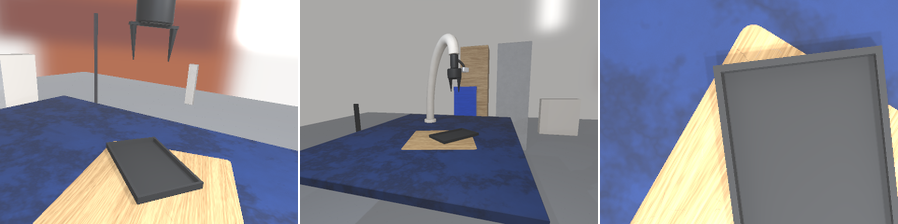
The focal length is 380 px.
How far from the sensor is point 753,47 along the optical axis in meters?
0.348

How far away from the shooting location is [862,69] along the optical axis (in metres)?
0.328

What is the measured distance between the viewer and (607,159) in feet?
1.214

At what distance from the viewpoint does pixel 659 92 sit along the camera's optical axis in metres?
0.363

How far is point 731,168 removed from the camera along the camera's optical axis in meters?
0.334

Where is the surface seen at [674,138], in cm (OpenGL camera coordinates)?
(-6.5, -2.4, -35.9)

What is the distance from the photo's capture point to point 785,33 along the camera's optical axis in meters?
0.344

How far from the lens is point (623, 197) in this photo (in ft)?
1.203

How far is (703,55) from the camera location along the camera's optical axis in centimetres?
35.6

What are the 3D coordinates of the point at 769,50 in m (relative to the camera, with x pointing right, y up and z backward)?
(0.019, 0.054, -0.346)

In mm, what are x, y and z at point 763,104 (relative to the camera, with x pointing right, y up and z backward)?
(13, 7, -343)

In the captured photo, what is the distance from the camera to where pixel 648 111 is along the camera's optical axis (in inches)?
14.33
